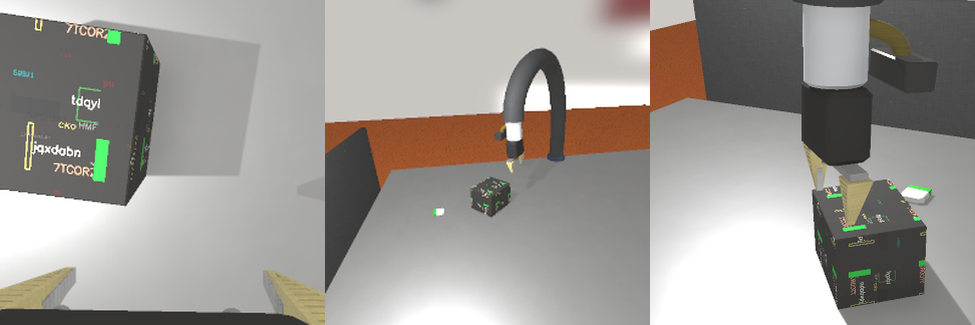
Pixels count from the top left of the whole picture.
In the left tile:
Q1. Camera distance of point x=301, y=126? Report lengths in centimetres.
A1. 22.0

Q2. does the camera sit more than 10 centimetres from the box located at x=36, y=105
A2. yep

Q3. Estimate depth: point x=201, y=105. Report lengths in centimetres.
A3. 22.5

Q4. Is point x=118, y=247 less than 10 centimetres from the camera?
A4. nope

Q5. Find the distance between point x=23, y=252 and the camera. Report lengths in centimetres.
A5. 25.8

